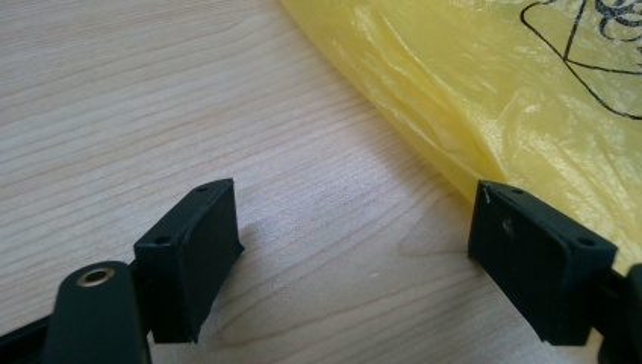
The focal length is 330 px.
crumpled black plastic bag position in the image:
No crumpled black plastic bag visible
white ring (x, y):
Not visible
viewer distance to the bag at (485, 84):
0.124m
